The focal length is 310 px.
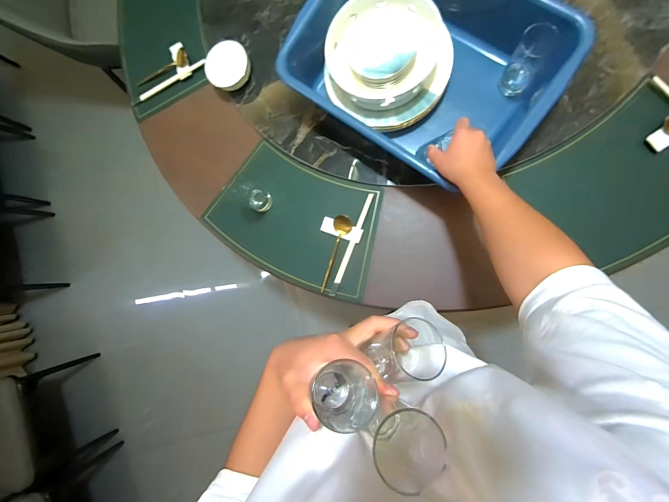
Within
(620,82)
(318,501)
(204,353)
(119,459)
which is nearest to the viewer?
(318,501)

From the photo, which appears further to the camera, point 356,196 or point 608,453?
point 356,196

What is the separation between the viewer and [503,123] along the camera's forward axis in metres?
0.69

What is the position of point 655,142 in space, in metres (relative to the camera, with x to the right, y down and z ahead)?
(0.673, -0.227, 0.640)

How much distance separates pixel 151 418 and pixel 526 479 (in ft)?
7.18

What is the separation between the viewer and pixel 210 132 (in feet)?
2.71

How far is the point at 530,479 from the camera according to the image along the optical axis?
203mm

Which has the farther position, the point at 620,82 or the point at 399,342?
the point at 620,82

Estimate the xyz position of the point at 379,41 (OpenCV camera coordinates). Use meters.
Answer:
(0.100, -0.468, 0.683)

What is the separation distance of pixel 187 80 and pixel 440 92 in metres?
0.71

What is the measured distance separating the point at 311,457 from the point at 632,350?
313 millimetres

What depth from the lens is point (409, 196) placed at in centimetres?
75.1

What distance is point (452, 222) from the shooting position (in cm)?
72.2

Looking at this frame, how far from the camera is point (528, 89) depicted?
25.66 inches

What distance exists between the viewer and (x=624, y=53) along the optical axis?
0.66m

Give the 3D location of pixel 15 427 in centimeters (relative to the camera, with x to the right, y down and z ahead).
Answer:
(-126.8, 70.3, 121.6)

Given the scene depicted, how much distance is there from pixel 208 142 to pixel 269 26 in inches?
13.73

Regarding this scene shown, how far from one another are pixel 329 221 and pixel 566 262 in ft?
1.65

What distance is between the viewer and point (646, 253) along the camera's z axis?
0.66m

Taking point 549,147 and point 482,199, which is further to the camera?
point 549,147

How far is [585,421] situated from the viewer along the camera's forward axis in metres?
0.22

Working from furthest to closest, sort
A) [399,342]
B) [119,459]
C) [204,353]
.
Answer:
1. [204,353]
2. [119,459]
3. [399,342]

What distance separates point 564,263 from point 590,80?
1.783 feet
